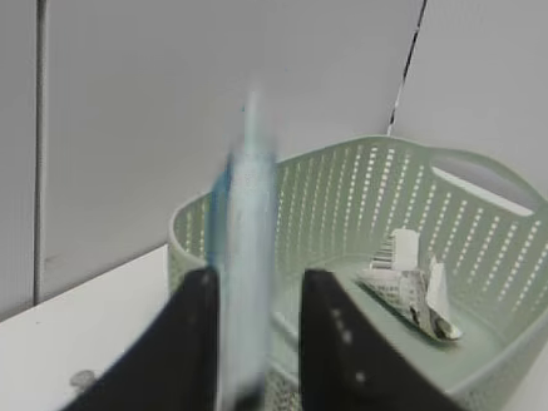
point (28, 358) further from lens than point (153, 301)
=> No
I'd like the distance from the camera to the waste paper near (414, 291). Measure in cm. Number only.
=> 39.7
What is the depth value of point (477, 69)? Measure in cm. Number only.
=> 58.8
